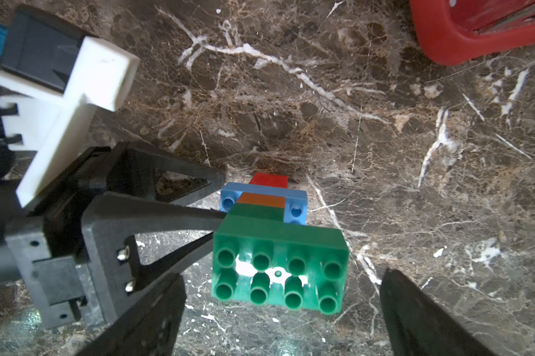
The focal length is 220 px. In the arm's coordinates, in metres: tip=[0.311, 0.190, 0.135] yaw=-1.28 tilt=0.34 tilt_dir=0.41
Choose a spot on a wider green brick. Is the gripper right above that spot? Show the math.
Wider green brick: pixel (277, 262)
Spot straight below the gripper: (286, 269)
Gap right in the image ≈ -0.005 m
Gap up in the image ≈ 0.002 m
Image right, in the arm's axes = (cos(yaw), sin(yaw)) = (cos(-1.28), sin(-1.28)) = (0.287, -0.958)
Image up, in the arm's axes = (-sin(yaw), cos(yaw)) = (0.958, 0.287)
Move = gap right × image right + gap up × image up = -0.005 × (0.287, -0.958) + 0.002 × (0.958, 0.287) = (0.000, 0.005) m
Target = tip + move = (0.311, 0.190) + (0.000, 0.005) = (0.311, 0.195) m
Length of the move = √(0.000² + 0.005²) = 0.005 m
Lined up (within 0.02 m)? 0.005 < 0.02, so yes
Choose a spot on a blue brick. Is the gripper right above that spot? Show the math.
Blue brick: pixel (295, 196)
Spot straight below the gripper: (286, 269)
Gap right in the image ≈ 0.004 m
Gap up in the image ≈ 0.013 m
Image right, in the arm's axes = (cos(yaw), sin(yaw)) = (cos(-1.28), sin(-1.28)) = (0.287, -0.958)
Image up, in the arm's axes = (-sin(yaw), cos(yaw)) = (0.958, 0.287)
Move = gap right × image right + gap up × image up = 0.004 × (0.287, -0.958) + 0.013 × (0.958, 0.287) = (0.014, 0.000) m
Target = tip + move = (0.311, 0.190) + (0.014, 0.000) = (0.325, 0.190) m
Length of the move = √(0.014² + 0.000²) = 0.014 m
Lined up (within 0.02 m)? 0.014 < 0.02, so yes
